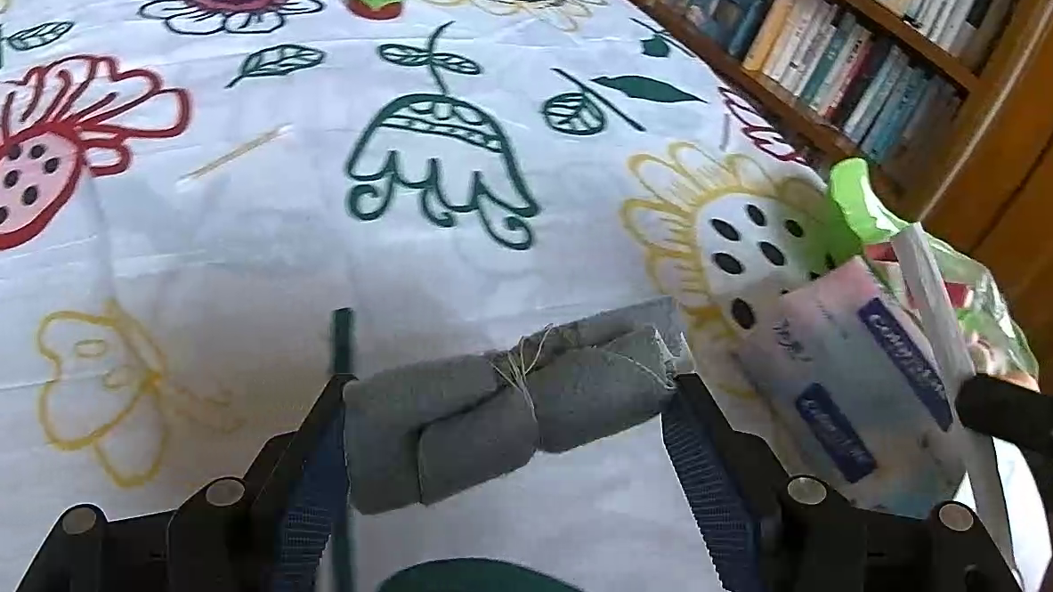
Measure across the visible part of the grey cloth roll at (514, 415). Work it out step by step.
Actual span ≈ 2.6 cm
Edges: (497, 349), (527, 463)
Apparent span = √((527 − 497)² + (463 − 349)²) = 118 px
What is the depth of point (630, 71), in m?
0.433
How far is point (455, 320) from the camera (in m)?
0.212
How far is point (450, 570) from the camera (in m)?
0.144
